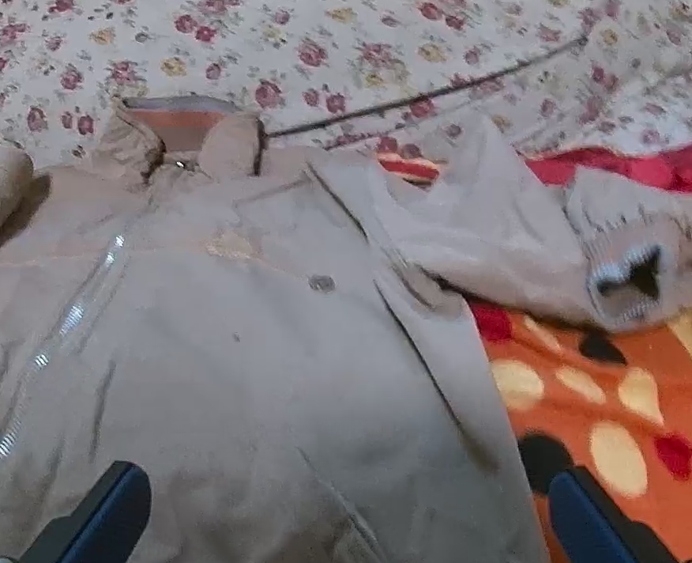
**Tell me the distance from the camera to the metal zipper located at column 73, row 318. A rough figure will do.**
Roughly 248 millimeters

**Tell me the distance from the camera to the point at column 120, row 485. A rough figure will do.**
Roughly 89 millimeters

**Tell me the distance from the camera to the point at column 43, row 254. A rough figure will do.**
Roughly 313 millimeters

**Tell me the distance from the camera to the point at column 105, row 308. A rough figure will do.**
Roughly 257 millimeters

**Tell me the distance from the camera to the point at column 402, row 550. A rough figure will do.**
Roughly 151 millimeters

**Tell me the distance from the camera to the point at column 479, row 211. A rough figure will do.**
Roughly 302 millimeters

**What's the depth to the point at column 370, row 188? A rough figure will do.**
Roughly 336 millimeters

